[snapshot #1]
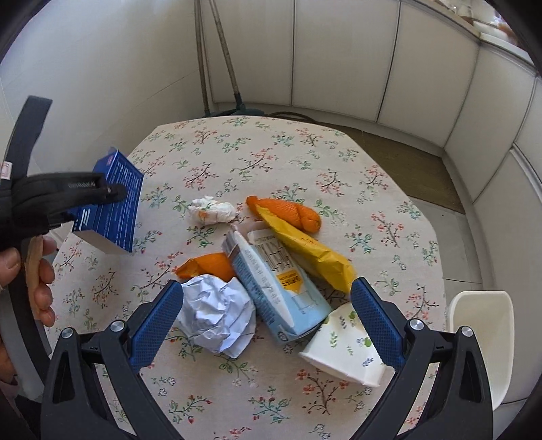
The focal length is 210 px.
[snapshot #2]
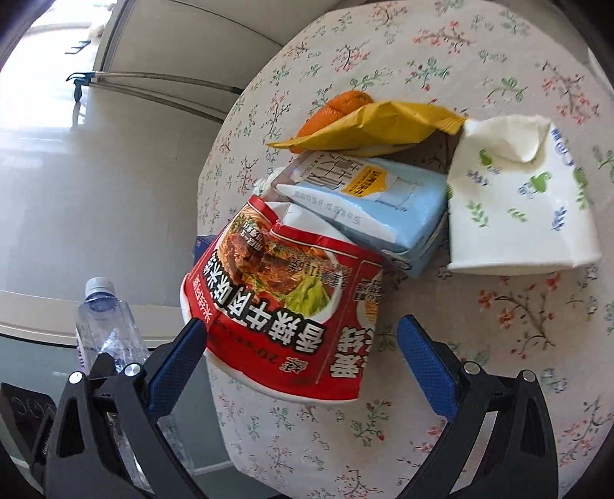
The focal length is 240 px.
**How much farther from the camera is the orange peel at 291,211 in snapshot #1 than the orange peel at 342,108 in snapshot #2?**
3.2 inches

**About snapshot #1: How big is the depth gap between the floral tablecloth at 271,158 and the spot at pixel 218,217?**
3.0 inches

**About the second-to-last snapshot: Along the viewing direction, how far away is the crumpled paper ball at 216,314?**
5.1 inches

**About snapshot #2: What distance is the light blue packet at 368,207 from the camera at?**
4.5 inches

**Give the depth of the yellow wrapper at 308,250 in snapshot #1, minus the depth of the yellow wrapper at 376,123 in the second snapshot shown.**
2.9 inches

